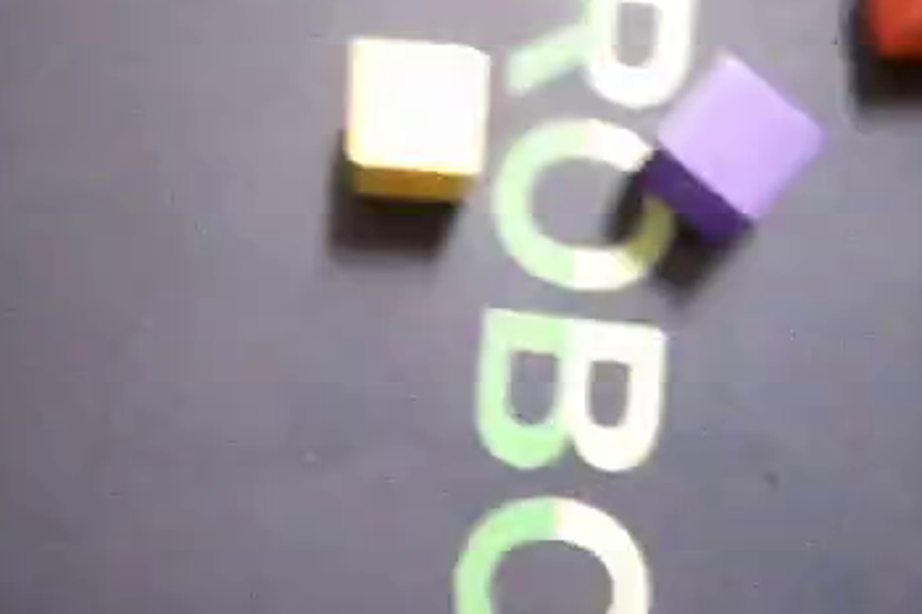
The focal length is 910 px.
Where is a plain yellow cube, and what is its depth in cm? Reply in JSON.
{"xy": [414, 138], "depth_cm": 20.3}
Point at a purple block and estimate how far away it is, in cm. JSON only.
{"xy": [738, 140], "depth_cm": 20.7}
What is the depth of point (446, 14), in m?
0.223
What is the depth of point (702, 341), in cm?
22.7
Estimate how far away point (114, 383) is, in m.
0.212
